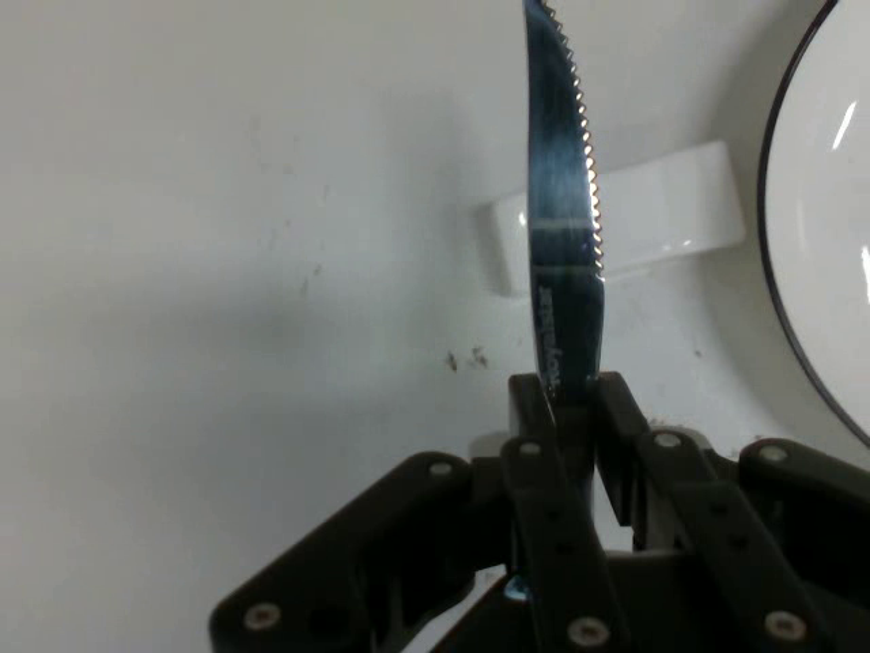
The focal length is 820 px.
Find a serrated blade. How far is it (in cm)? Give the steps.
Location: (566, 268)
Endpoints: (528, 203), (597, 200)
Span in pixels = √((597 - 528)² + (203 - 200)²) = 69 px
Real span ≈ 1.5 cm
Distance from the camera = focal length · real span / span in pixels = 820 · 1.5 / 69 = 17.8 cm
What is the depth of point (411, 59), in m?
0.274
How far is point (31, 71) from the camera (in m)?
0.290
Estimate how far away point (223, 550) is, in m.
0.288
